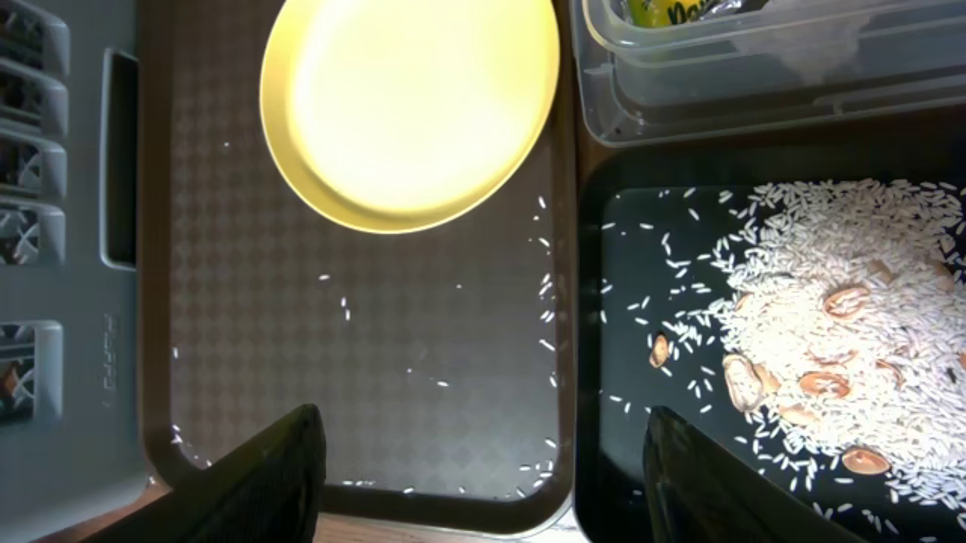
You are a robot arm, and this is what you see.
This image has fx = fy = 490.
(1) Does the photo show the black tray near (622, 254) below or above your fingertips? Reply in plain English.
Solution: The black tray near (622, 254) appears above the fingertips in the photo.
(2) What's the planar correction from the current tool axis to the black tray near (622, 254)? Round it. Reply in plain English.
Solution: To center the black tray near (622, 254) on the tool axis, the gripper moves 0.08 m right and 0.03 m down.
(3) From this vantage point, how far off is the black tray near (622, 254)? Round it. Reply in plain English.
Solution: The range from the camera to the black tray near (622, 254) is 0.26 m.
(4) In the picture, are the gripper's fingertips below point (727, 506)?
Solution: No.
